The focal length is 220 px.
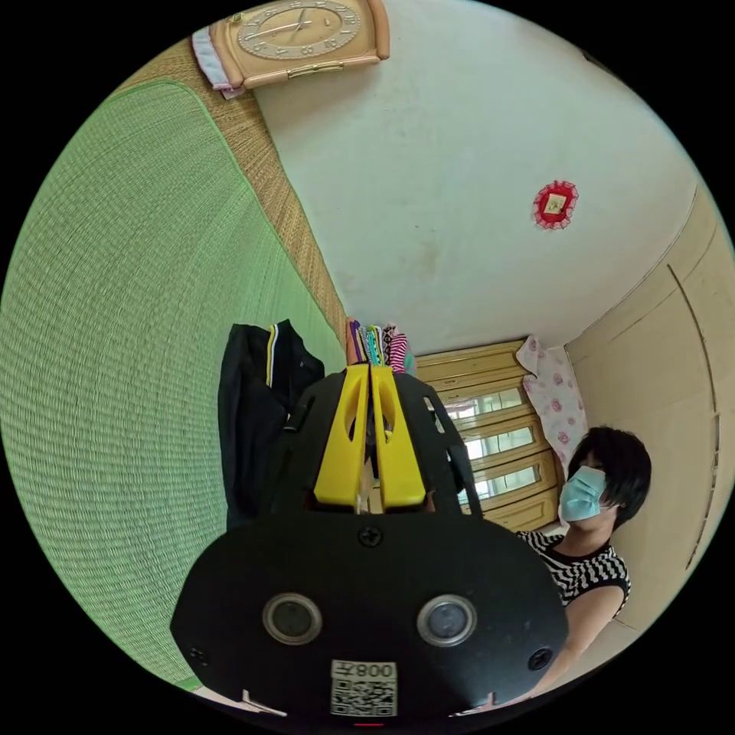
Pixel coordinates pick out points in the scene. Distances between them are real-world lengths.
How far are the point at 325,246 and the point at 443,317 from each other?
82.4cm

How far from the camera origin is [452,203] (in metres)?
0.534

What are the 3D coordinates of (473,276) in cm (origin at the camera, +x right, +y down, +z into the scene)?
(48.3, -46.8, 89.5)

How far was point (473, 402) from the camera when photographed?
1565 millimetres

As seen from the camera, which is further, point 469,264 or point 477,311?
point 477,311

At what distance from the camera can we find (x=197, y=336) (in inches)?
7.28

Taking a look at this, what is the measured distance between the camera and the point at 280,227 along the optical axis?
38.7cm

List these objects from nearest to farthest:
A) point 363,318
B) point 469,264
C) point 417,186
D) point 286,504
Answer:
point 286,504 < point 417,186 < point 469,264 < point 363,318

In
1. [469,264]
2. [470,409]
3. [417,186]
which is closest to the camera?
[417,186]

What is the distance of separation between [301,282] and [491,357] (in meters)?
1.619

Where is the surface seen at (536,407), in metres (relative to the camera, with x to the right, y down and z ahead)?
(1.313, 0.258, 1.419)

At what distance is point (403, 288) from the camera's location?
3.087ft

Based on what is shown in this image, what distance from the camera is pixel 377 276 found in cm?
84.4

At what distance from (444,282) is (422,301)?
15.8cm

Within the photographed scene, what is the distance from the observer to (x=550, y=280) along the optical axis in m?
0.917

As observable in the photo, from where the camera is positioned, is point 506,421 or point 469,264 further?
point 506,421

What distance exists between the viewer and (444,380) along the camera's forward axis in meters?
1.612

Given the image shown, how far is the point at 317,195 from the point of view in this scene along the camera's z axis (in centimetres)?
47.3

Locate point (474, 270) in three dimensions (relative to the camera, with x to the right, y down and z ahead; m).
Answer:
(0.471, -0.478, 0.859)

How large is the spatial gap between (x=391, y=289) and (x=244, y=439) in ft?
2.900

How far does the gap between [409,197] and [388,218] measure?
10.1 cm

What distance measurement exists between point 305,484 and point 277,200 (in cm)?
55.6

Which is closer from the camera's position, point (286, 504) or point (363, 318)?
point (286, 504)
